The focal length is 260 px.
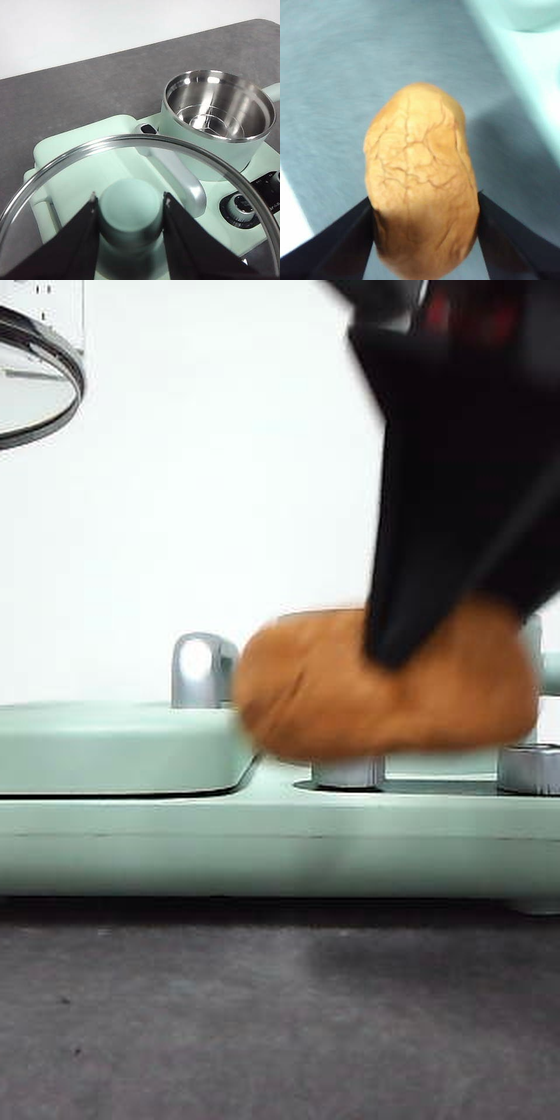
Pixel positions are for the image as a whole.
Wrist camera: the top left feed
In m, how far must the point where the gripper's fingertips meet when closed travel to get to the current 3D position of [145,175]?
0.229

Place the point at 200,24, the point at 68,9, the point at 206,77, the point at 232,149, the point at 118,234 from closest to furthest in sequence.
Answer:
the point at 118,234 < the point at 232,149 < the point at 206,77 < the point at 68,9 < the point at 200,24

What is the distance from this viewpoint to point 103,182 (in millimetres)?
338

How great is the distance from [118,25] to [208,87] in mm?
364

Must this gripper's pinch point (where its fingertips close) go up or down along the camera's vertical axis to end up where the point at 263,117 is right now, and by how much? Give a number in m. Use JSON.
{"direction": "up", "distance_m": 0.064}

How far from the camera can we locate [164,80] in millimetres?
657

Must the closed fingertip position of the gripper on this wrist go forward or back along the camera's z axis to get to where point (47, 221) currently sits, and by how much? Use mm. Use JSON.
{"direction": "forward", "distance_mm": 189}

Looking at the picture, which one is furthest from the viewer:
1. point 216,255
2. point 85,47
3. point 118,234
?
point 85,47

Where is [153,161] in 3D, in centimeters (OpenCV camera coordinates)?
(1.9, 2.9, 36.0)

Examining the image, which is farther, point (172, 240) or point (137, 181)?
point (137, 181)

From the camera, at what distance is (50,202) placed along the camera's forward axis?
329mm

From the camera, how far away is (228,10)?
861mm

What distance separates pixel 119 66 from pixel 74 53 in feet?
0.383

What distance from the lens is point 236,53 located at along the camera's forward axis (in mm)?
774

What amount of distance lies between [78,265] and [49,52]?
0.642 m

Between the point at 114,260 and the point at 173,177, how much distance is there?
21.0cm

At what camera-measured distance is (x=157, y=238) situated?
11.6 centimetres

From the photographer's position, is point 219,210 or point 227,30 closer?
point 219,210

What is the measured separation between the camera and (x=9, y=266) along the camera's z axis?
0.324 metres

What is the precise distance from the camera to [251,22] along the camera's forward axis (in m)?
0.932

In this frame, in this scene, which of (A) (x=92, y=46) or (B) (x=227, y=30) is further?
(B) (x=227, y=30)

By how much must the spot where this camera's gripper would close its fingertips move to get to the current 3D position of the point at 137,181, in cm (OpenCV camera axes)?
(0.2, -1.0, 0.2)

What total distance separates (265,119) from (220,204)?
13.9 centimetres

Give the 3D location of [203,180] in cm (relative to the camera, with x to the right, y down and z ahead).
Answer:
(9.3, 5.9, 39.6)

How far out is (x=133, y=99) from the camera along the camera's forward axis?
59.6 centimetres

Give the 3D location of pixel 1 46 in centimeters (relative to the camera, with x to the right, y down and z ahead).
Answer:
(-29.9, -20.3, 56.7)

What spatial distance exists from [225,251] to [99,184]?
271 mm
